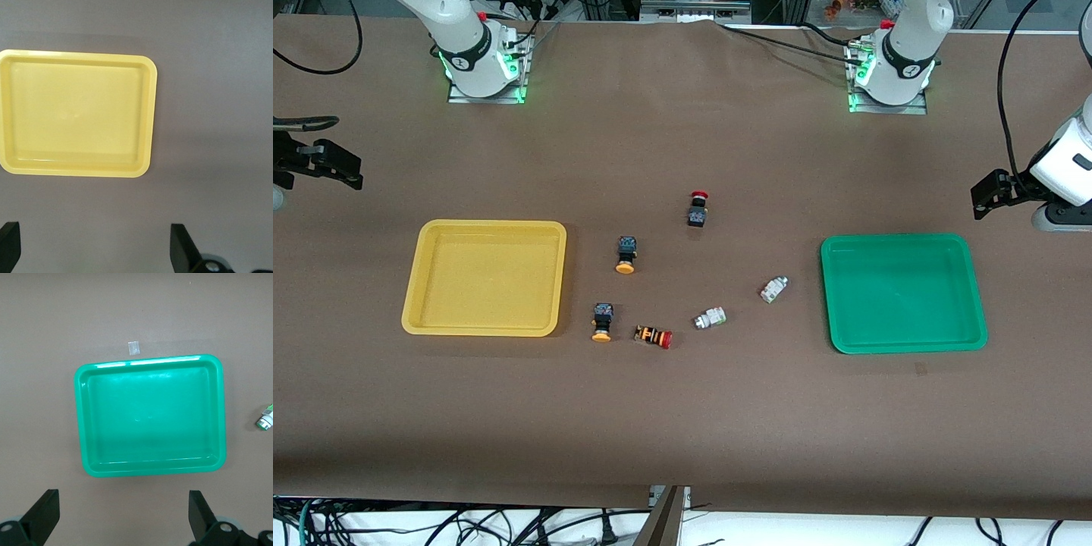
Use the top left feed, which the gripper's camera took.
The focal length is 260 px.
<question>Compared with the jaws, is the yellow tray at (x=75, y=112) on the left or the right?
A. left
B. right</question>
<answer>A. left</answer>
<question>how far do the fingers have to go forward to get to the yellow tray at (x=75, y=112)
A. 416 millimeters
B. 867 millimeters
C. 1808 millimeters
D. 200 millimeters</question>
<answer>A. 416 millimeters</answer>
